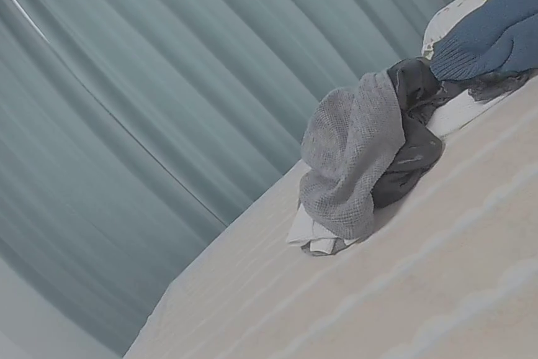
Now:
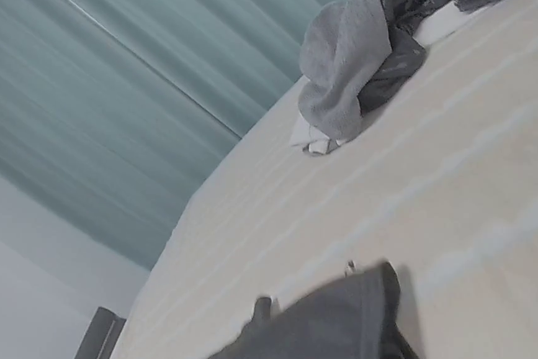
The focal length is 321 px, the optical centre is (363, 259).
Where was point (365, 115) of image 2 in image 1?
[378, 211]
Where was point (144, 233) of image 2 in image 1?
[121, 317]
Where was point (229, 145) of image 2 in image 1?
[215, 232]
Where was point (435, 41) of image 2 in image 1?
[449, 132]
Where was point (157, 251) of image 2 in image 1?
[132, 336]
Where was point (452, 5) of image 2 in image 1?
[466, 94]
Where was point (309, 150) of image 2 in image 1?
[310, 249]
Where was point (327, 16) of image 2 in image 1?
[335, 102]
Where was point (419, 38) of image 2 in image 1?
[433, 129]
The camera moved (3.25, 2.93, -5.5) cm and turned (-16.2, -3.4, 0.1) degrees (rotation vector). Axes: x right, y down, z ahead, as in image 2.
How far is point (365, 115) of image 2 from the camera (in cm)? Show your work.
In image 1: (378, 211)
Lens distortion: too large to triangulate
Depth by eye ≈ 37.4 cm
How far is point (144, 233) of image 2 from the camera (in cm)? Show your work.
In image 1: (121, 317)
Lens distortion: too large to triangulate
Depth by eye ≈ 209.6 cm
